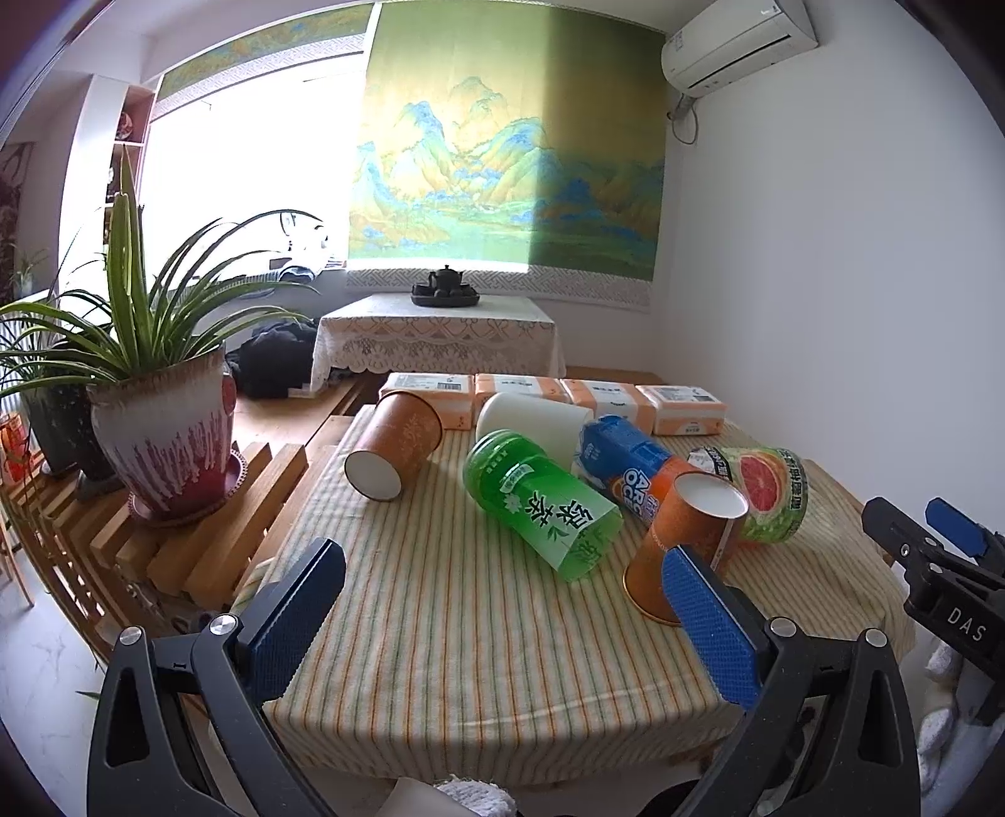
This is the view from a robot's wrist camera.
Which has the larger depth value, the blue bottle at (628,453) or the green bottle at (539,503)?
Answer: It would be the blue bottle.
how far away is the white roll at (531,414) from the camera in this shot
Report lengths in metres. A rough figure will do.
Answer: 0.35 metres.
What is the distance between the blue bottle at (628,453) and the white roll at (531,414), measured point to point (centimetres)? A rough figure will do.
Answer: Approximately 9 centimetres.
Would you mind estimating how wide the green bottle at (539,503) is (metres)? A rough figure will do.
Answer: I'd estimate 0.06 metres.
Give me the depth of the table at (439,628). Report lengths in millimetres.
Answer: The depth is 211 millimetres.
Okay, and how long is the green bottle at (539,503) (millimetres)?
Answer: Approximately 129 millimetres.
